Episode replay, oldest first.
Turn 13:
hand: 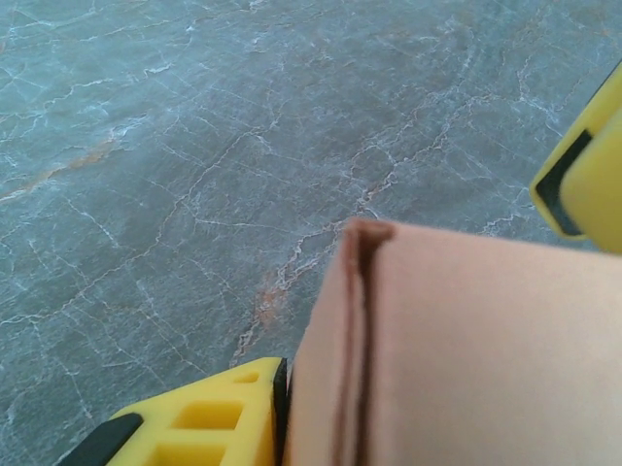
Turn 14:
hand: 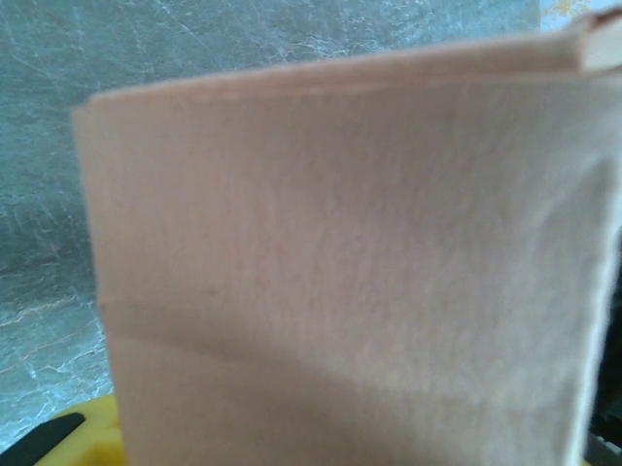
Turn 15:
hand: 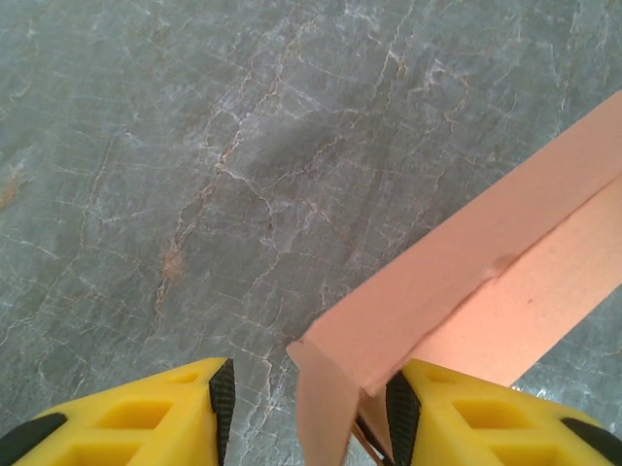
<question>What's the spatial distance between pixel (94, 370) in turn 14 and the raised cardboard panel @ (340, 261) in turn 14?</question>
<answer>128 millimetres</answer>
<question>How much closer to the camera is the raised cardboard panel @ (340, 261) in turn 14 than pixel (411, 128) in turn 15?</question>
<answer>192 millimetres</answer>
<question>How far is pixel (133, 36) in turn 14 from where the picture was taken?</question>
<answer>150 millimetres</answer>
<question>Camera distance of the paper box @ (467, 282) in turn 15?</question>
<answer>80 millimetres</answer>
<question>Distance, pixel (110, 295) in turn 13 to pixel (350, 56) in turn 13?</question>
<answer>190 millimetres</answer>
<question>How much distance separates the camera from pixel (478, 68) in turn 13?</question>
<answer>248 millimetres</answer>
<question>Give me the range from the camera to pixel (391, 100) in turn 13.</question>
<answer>214 millimetres</answer>
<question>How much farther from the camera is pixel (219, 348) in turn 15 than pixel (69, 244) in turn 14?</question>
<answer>64 millimetres</answer>
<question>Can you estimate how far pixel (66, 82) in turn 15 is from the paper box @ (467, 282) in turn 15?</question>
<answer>258 millimetres</answer>
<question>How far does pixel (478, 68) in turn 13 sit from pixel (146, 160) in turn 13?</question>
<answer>214 millimetres</answer>
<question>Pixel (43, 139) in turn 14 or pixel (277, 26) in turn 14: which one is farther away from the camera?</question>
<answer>pixel (277, 26) in turn 14</answer>
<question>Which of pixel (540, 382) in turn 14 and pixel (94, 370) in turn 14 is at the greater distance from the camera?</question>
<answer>pixel (94, 370) in turn 14</answer>
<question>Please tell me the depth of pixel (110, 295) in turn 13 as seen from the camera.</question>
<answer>129 millimetres</answer>
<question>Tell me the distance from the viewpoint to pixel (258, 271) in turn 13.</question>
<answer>143 millimetres</answer>
